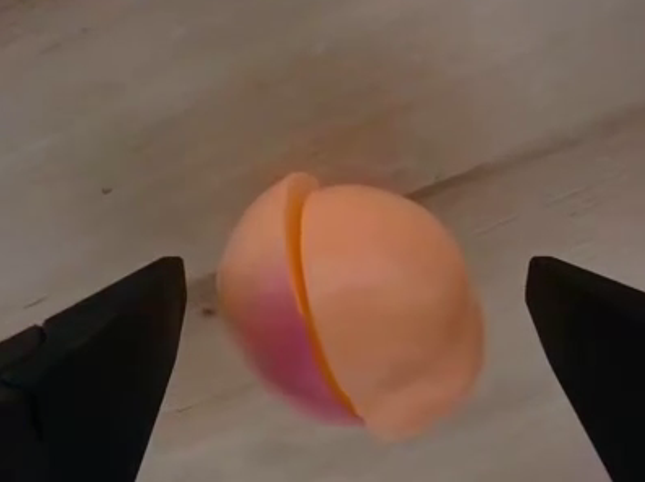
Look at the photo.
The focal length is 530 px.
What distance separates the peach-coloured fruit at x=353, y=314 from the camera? 9.0 centimeters
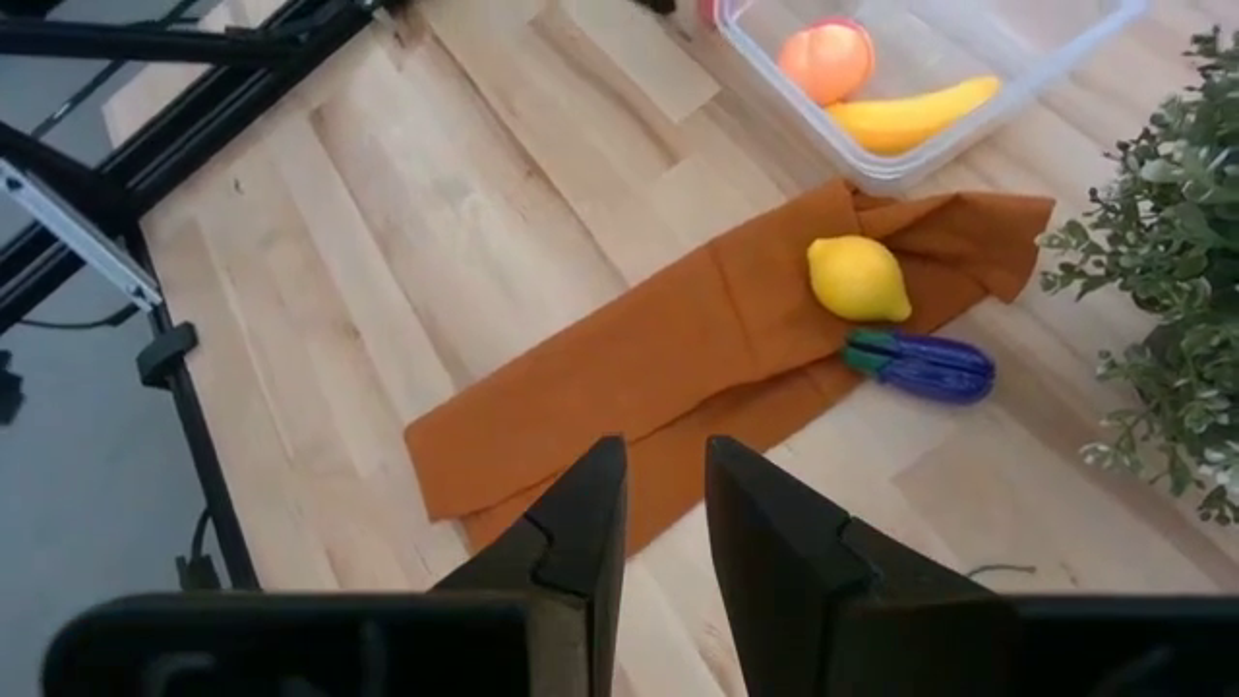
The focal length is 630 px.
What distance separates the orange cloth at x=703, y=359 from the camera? 37.2 centimeters
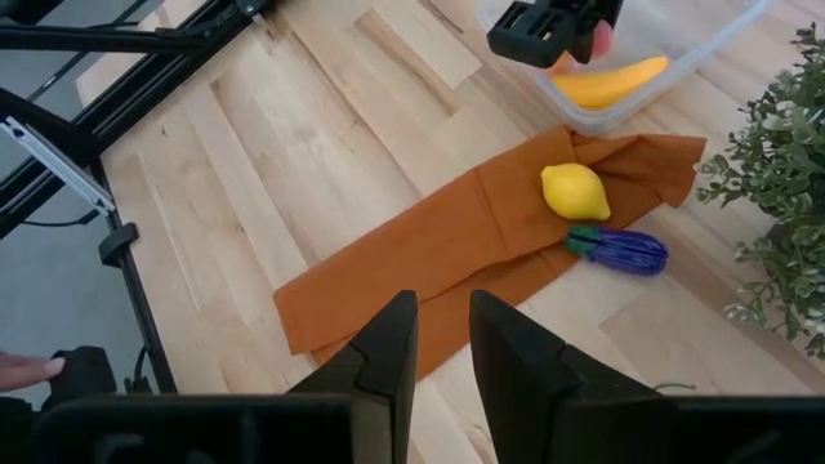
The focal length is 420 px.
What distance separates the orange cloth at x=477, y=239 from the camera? 37.1 centimeters
